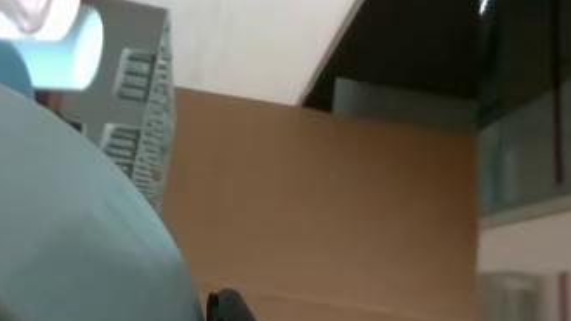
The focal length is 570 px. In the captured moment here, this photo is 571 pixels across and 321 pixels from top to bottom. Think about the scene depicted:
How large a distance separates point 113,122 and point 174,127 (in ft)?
1.783

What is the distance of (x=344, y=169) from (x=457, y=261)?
0.988 ft

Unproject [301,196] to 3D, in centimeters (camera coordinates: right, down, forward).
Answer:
(2.7, 7.8, 126.0)

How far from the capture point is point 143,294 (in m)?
0.075

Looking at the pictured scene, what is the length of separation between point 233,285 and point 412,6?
677 mm

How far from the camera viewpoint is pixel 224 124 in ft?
4.144

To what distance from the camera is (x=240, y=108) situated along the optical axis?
50.41 inches

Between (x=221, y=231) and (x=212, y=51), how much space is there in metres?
0.391

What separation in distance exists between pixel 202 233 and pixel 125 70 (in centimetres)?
60.8

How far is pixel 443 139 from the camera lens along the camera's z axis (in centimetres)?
134.9

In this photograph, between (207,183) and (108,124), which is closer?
(108,124)

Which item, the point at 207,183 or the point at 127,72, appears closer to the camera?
the point at 127,72

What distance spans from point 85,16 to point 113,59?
0.984 ft

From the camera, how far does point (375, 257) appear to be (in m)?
1.259

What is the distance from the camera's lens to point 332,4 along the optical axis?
0.863 m

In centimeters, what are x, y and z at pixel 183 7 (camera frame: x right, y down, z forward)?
(-16.7, -24.8, 88.8)

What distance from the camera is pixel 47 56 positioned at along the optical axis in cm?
34.1

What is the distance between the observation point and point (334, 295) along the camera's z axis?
122.5 cm

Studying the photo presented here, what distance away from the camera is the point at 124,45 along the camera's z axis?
65.0 cm

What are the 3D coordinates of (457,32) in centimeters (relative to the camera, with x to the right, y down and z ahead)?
(35.5, -27.4, 124.5)
